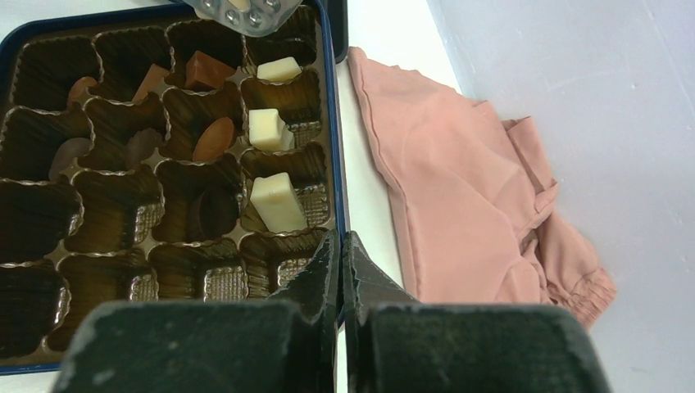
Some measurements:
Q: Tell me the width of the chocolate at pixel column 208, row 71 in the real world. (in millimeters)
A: 23
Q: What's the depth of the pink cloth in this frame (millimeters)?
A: 424
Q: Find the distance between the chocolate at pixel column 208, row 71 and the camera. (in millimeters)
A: 202
